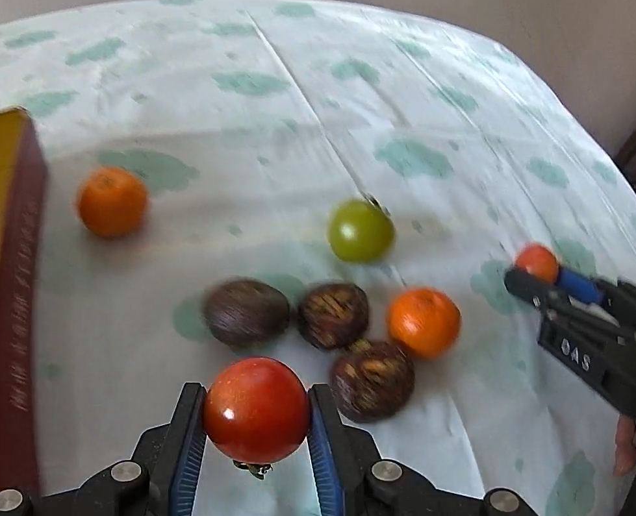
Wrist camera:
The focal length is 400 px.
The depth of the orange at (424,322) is 18.8 centimetres.
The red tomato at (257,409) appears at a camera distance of 9.8 centimetres.
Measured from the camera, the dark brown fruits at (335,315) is 18.4 centimetres away.
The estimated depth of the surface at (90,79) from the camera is 29.4 centimetres.
